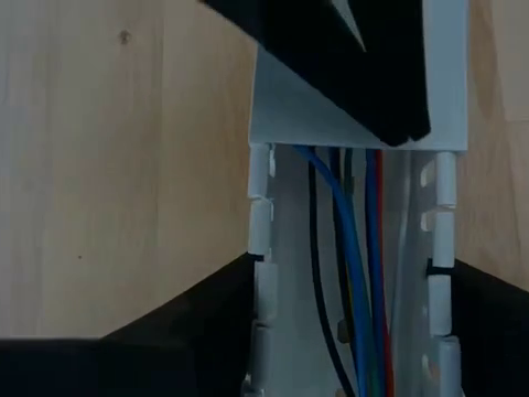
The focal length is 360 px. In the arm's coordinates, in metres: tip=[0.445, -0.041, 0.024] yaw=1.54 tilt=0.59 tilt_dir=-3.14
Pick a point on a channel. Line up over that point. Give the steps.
Channel: at (260, 221)
Spot straight below the gripper: (345, 264)
Gap right in the image ≈ -0.022 m
Gap up in the image ≈ 0.009 m
Image right, in the arm's axes = (cos(yaw), sin(yaw)) = (cos(1.54), sin(1.54)) = (0.031, 1.000)
Image up, in the arm's axes = (-sin(yaw), cos(yaw)) = (-1.000, 0.031)
Move = gap right × image right + gap up × image up = -0.022 × (0.031, 1.000) + 0.009 × (-1.000, 0.031) = (-0.010, -0.022) m
New position = tip + move = (0.445, -0.041) + (-0.010, -0.022) = (0.435, -0.063) m
Distance to move = √((-0.010)² + (-0.022)²) = 0.024 m
Lined up before the move (within 0.02 m)? 0.024 ≥ 0.02, so no
